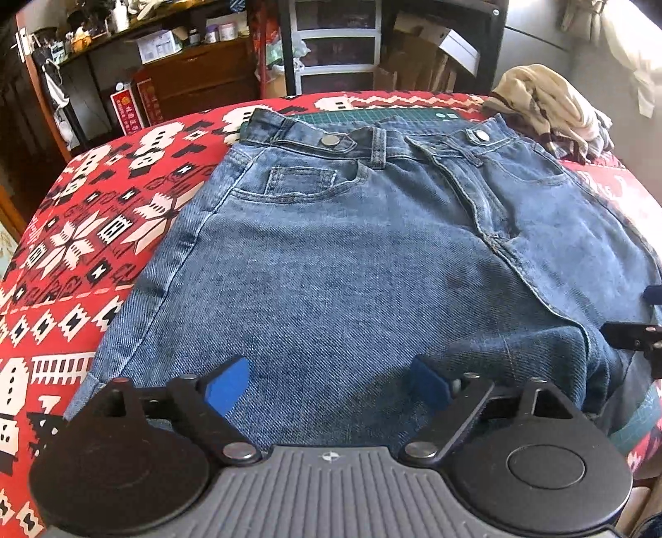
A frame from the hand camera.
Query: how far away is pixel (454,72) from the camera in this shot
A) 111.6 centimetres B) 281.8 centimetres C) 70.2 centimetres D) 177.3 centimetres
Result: A
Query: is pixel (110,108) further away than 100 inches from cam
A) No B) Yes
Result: A
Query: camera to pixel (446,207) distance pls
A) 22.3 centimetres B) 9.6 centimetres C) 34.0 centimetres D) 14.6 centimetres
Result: A
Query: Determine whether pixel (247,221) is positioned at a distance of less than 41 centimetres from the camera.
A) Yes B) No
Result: A
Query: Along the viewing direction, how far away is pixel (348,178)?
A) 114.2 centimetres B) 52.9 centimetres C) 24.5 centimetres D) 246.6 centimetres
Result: C
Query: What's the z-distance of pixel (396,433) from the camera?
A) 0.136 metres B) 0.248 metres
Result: A
